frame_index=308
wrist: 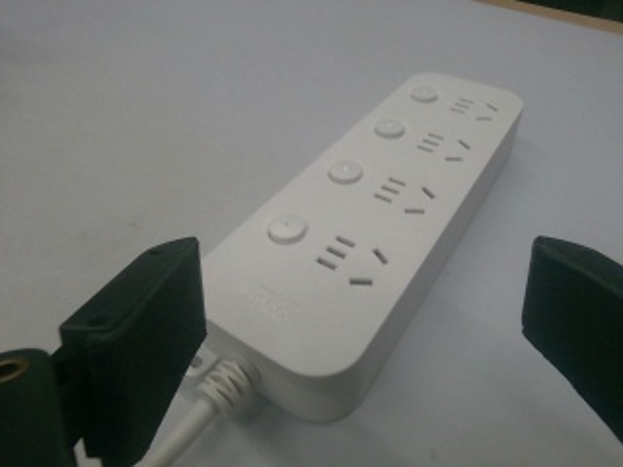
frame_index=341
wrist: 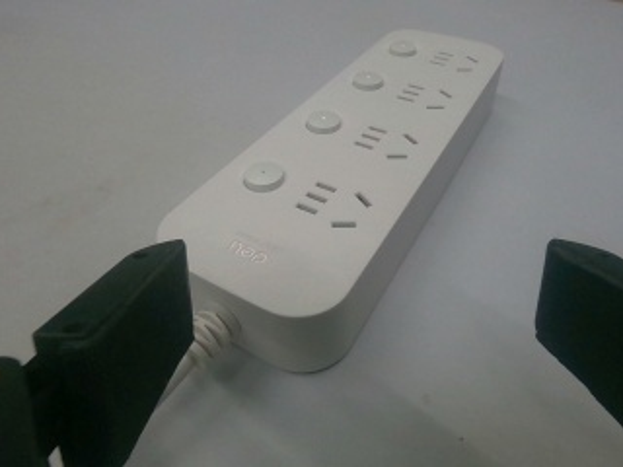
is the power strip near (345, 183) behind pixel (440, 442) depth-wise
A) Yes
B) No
A)
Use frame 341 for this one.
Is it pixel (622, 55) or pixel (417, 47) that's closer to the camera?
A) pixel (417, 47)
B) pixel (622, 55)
A)
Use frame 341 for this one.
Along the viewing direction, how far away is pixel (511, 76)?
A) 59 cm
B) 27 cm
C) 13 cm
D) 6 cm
B)
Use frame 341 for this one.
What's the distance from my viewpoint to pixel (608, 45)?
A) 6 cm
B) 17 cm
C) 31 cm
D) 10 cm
C)
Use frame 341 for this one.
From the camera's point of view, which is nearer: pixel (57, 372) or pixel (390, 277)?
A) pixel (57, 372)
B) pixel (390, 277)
A)
